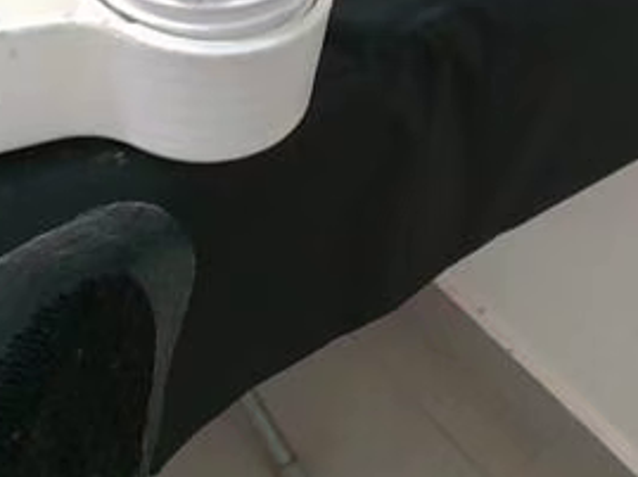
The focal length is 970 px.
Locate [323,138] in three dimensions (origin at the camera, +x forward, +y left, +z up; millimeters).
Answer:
(292, -2, 30)

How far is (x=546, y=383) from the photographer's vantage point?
970 mm

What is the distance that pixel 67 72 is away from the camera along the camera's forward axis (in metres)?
0.23

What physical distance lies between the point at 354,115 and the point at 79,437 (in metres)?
0.23

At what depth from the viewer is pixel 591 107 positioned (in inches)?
15.21

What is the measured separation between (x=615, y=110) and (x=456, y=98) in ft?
0.35

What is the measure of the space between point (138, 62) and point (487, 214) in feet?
0.60

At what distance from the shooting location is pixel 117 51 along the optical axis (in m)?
0.23

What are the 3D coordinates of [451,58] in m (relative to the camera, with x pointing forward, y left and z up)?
(0.318, -0.045, 0.060)

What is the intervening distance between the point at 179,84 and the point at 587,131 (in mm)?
214

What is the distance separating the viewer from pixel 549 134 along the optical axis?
37.6cm

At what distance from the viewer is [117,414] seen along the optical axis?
85mm

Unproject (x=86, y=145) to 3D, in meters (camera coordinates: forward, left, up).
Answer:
(0.257, 0.058, 0.024)

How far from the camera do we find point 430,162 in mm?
334

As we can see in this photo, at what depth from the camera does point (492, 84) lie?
33.7 cm

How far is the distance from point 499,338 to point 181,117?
2.589ft

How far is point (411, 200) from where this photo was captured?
0.34 meters

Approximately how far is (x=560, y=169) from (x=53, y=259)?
0.34 metres
